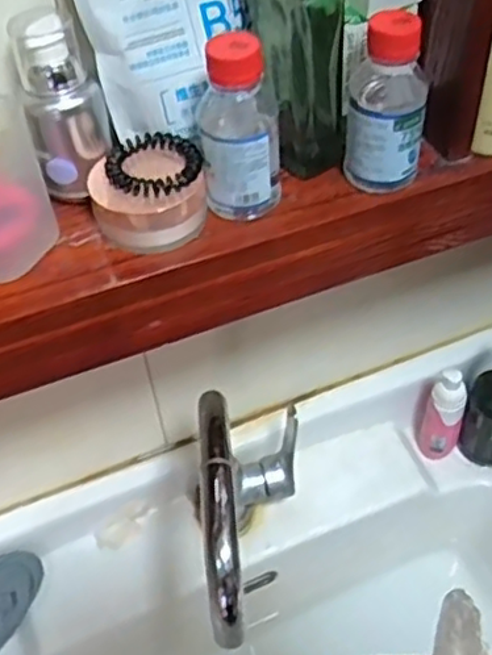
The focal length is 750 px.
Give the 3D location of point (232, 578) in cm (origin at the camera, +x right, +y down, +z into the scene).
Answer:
(-0.8, 16.0, 48.4)

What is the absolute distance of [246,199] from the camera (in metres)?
0.431

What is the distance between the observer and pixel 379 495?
2.503 ft

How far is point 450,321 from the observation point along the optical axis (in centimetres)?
82.2

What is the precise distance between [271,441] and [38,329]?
39.3 cm

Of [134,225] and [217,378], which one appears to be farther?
[217,378]

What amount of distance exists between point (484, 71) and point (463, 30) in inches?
1.14

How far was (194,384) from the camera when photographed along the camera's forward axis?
0.713 m

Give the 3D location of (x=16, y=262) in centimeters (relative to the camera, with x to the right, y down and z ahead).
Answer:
(-12.6, -3.6, 42.5)

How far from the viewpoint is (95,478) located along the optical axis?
0.742 m

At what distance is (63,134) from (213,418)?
0.722 feet

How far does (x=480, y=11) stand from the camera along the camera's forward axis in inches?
15.79

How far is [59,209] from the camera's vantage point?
457 mm

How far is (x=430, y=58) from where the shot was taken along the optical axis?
448mm

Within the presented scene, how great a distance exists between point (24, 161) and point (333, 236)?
18.0cm

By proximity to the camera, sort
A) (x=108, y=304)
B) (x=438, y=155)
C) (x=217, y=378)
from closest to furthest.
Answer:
(x=108, y=304), (x=438, y=155), (x=217, y=378)

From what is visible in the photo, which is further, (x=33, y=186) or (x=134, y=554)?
(x=134, y=554)

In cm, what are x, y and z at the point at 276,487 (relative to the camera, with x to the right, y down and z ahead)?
(2.9, 14.9, 70.2)

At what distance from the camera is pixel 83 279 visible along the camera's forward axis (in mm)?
420

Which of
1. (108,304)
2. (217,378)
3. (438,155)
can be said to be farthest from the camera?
(217,378)

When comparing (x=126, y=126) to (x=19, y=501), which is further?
(x=19, y=501)

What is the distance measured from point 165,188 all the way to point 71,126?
65 mm

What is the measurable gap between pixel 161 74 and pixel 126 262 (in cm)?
10.8
